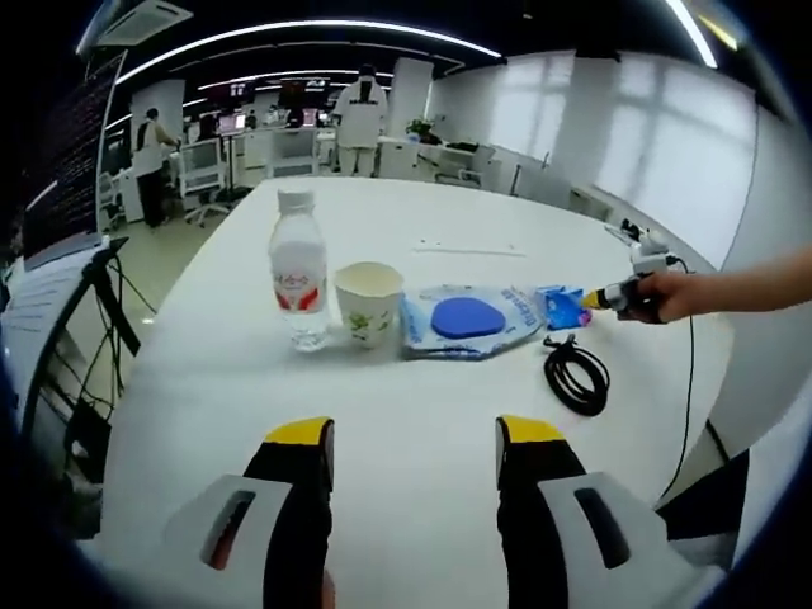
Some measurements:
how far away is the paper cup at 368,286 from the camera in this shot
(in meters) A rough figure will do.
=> That's 0.27 meters.
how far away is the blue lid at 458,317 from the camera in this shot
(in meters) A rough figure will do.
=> That's 0.36 meters.
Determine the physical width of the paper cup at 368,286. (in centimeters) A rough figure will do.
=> I'd put it at 6 centimeters.
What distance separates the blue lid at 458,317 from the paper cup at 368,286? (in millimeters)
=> 140 millimeters
